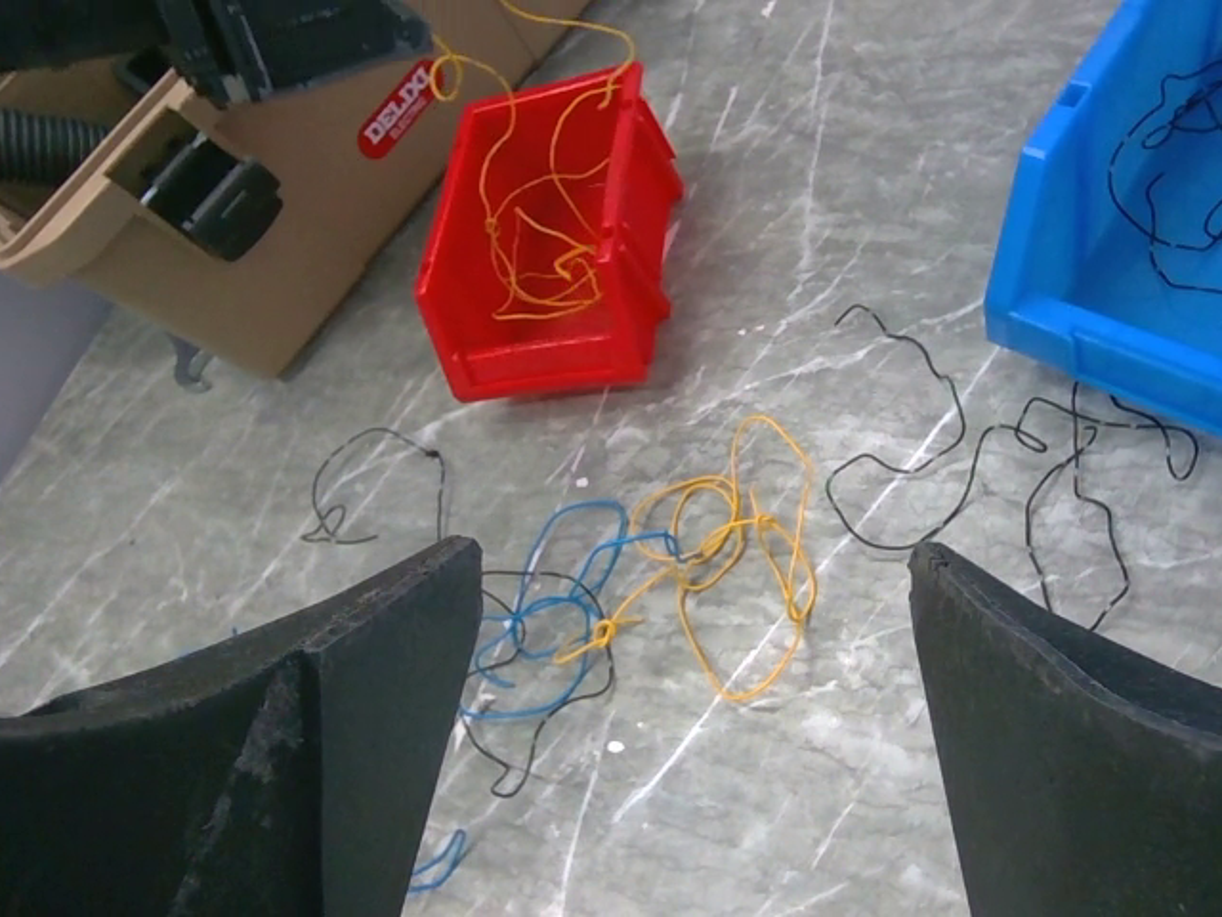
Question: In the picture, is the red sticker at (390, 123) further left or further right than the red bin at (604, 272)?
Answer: Left

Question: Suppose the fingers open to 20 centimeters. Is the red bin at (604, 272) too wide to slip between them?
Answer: No

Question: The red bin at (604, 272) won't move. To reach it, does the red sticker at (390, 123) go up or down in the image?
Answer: Down

